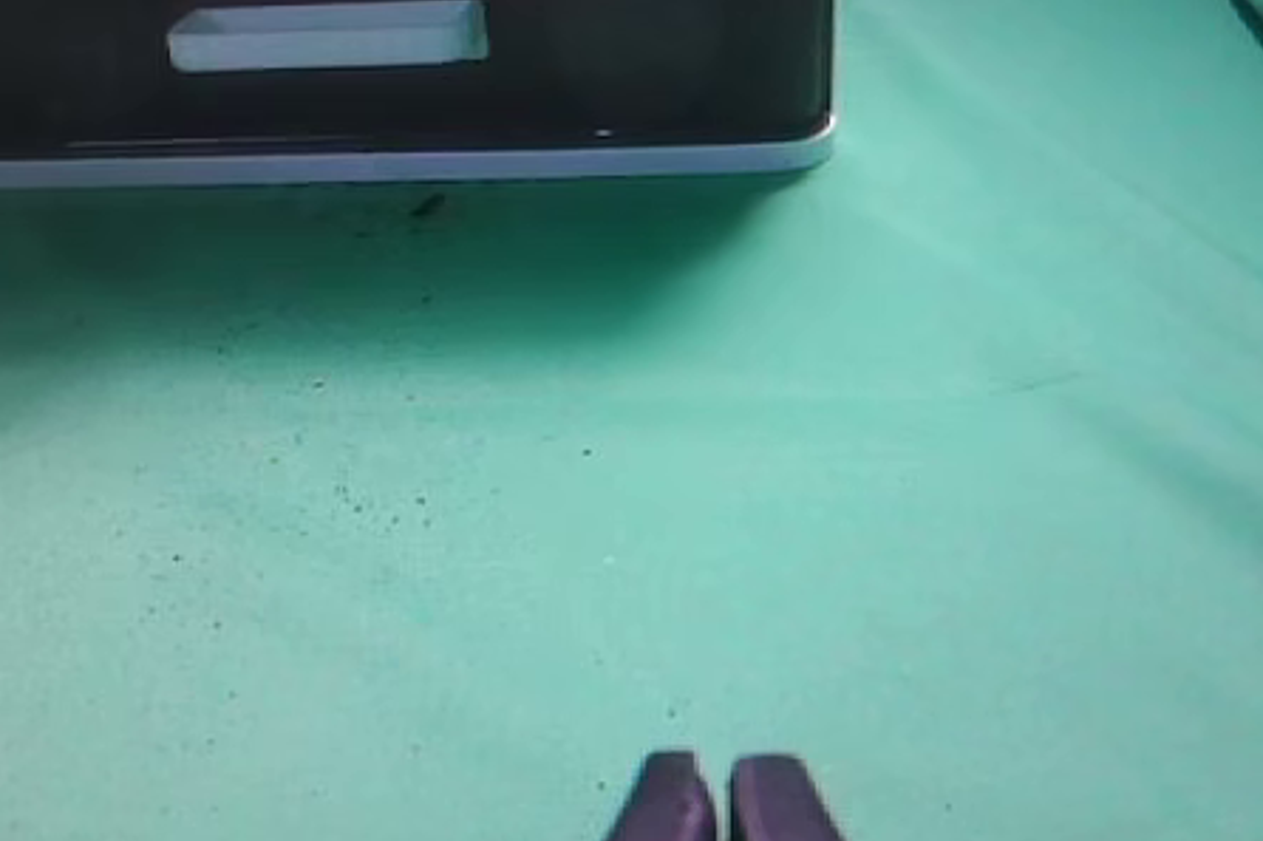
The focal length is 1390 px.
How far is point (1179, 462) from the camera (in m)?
0.354
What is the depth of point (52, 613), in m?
0.334
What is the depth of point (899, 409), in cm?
37.9
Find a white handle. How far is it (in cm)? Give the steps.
Position in the image: (372, 32)
Edge pixels: (168, 41), (485, 31)
Span in pixels = sqrt((485 - 168)**2 + (41 - 31)**2) = 317 px
Real span ~ 10.3 cm
Depth = focal length * real span / span in pixels = 1390 * 10.3 / 317 = 45.2 cm
